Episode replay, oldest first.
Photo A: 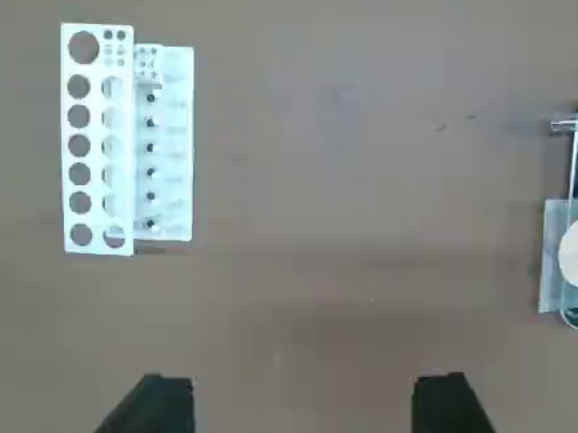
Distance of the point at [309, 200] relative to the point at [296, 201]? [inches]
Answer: Estimated: 0.6 inches.
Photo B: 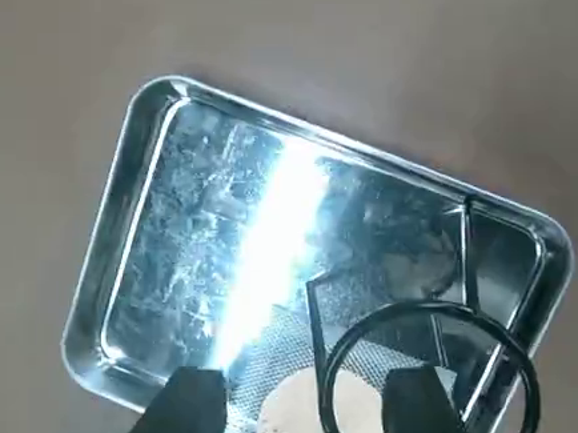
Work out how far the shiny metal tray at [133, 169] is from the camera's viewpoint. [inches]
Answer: Maybe 12.6 inches.
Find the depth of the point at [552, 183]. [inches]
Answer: Somewhere near 10.9 inches.
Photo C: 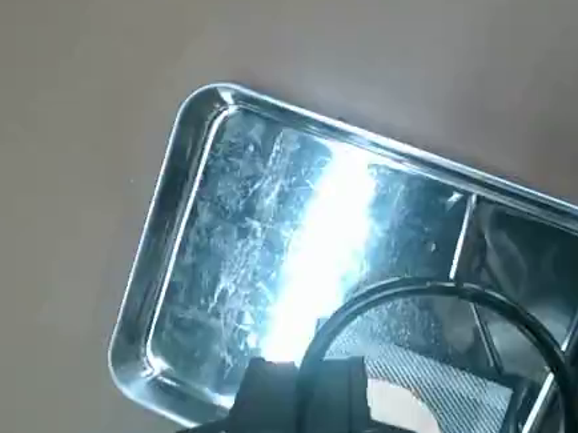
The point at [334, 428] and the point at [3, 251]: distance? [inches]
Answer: I'd say 13.1 inches.
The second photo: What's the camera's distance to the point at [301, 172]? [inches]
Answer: 12.1 inches or so.
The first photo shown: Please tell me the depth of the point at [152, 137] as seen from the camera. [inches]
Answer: It's 23.5 inches away.
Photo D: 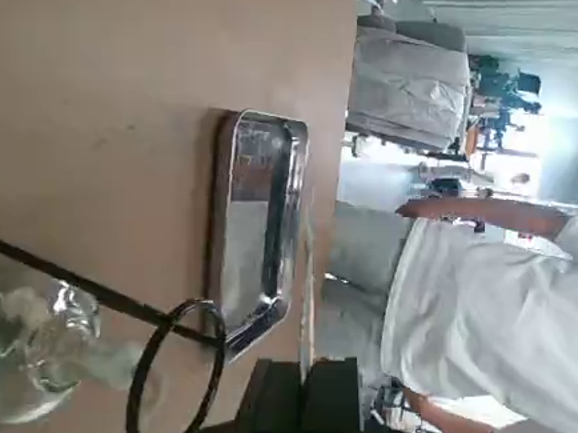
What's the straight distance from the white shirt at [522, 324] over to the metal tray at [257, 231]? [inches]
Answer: They're about 22.8 inches apart.
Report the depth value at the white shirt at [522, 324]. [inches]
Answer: I'd say 35.9 inches.
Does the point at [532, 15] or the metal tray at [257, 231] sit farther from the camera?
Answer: I think the point at [532, 15].
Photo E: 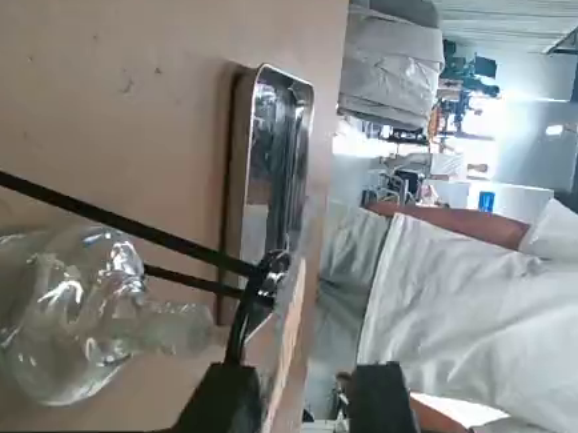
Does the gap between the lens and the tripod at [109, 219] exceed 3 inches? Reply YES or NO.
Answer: YES.
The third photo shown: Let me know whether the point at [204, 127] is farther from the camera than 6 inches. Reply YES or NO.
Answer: YES.
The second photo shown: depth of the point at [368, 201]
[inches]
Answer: Maybe 11.9 inches.
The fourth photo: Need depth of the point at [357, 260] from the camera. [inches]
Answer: 42.7 inches or so.
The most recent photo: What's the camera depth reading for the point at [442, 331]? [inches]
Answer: I'd estimate 37.3 inches.
